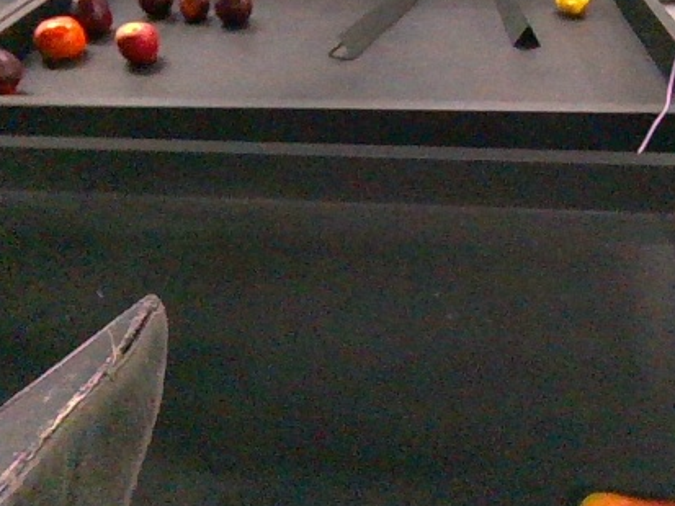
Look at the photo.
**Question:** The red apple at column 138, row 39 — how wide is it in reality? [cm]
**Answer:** 6.7 cm

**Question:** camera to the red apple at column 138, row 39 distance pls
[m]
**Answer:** 1.109 m

